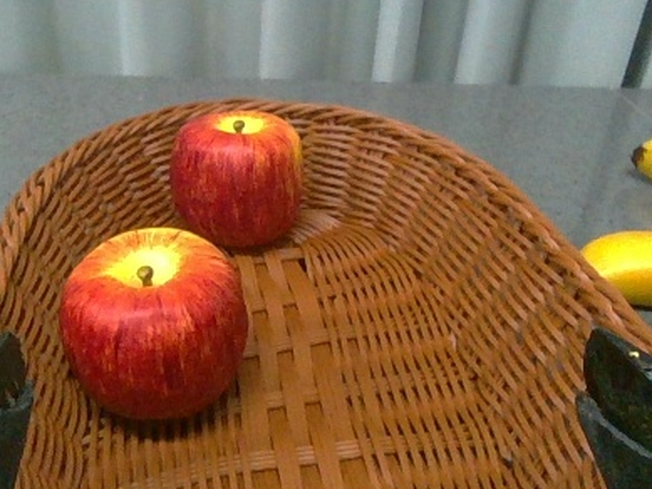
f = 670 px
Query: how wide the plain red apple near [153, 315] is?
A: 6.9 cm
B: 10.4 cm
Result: A
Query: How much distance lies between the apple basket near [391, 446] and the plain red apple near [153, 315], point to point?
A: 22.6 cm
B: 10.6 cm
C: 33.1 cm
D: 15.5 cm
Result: B
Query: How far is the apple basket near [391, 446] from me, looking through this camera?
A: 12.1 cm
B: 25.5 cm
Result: B
